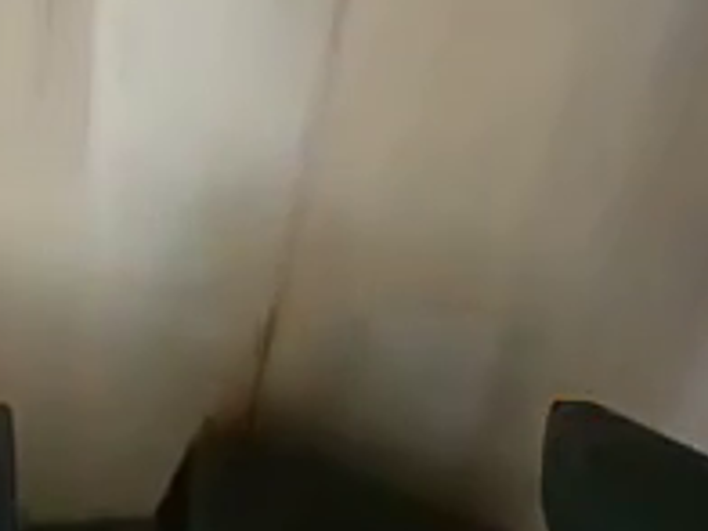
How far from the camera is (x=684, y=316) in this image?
0.853 ft

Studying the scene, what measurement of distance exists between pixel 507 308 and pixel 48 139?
102 mm

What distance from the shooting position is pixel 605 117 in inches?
9.13

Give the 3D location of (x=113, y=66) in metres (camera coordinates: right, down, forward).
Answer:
(-0.045, -0.037, 0.216)

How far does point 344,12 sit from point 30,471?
13.3 centimetres

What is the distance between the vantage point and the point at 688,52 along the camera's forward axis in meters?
0.225

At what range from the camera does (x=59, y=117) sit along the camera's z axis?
0.726 feet

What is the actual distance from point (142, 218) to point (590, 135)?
3.50 inches

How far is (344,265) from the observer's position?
0.246 metres

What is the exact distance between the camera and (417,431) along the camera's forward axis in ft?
0.898

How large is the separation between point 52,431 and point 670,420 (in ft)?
0.460

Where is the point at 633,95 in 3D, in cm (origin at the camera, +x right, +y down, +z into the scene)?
(5.1, -3.2, 22.9)

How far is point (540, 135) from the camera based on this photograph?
9.16 inches

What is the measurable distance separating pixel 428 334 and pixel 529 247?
29 millimetres

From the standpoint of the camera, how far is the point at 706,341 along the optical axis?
10.41 inches

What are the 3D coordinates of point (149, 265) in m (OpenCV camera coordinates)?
(-0.043, 0.000, 0.242)

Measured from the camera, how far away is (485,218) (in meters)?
0.243
